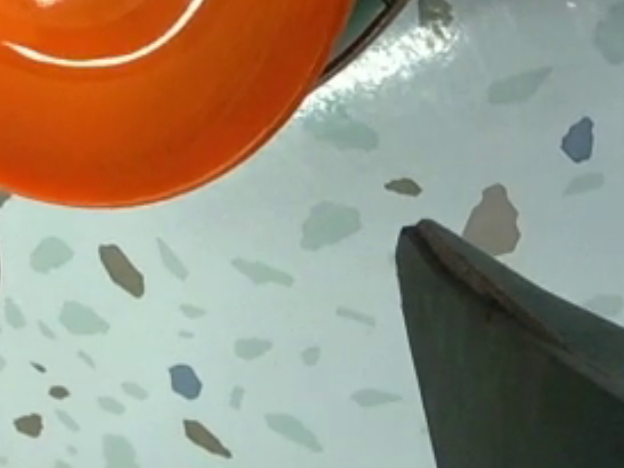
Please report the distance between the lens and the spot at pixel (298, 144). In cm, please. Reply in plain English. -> Roughly 22.6 cm from the viewpoint.
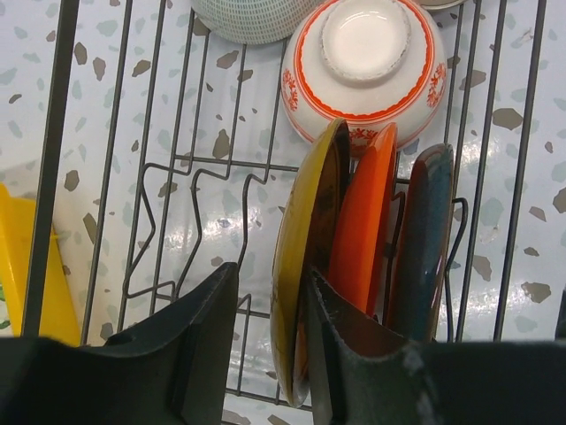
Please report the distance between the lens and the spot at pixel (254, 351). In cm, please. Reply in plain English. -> Roughly 27.5 cm from the viewpoint.
